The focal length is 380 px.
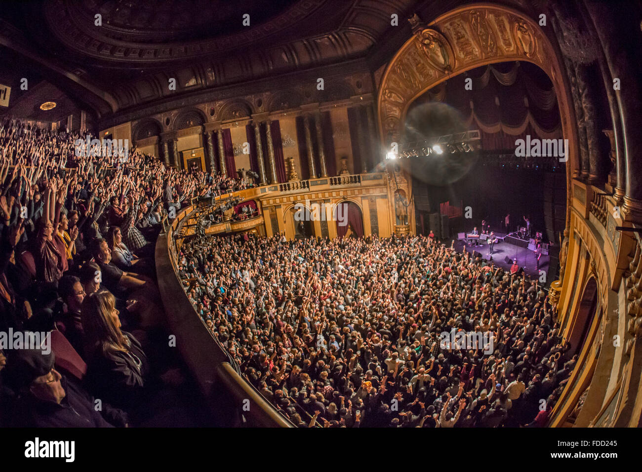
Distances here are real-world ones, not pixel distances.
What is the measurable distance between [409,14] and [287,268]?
37.1 feet

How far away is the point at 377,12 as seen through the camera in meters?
16.4

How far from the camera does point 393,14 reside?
632 inches

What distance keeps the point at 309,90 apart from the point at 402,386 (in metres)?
17.5

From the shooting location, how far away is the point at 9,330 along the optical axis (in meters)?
6.46

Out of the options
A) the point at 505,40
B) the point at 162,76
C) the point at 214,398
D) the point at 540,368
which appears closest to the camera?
the point at 214,398

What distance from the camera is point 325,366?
22.8 ft

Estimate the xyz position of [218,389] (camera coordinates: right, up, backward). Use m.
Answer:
(-1.62, -2.41, -6.03)

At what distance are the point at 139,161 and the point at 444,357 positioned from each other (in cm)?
1401

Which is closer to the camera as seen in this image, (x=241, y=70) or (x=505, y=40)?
(x=505, y=40)

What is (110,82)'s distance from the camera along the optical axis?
675 inches

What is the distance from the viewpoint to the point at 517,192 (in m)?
17.5

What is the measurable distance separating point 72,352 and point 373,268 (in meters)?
8.94

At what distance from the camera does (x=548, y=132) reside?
11.9m

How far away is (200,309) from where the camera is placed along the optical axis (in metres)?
8.19

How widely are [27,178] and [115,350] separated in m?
4.50

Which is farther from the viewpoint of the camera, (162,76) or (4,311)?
(162,76)

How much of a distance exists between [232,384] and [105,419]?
222cm

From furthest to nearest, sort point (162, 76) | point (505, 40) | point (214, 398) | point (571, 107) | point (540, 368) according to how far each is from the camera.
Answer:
point (162, 76) > point (505, 40) > point (571, 107) > point (540, 368) > point (214, 398)

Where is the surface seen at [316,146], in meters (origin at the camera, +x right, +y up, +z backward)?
(-0.23, 4.90, -21.09)

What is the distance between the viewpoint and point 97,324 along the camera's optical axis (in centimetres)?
661

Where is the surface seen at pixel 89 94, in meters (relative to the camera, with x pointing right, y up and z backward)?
(-9.71, 5.93, -16.08)

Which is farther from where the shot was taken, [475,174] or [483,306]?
[475,174]
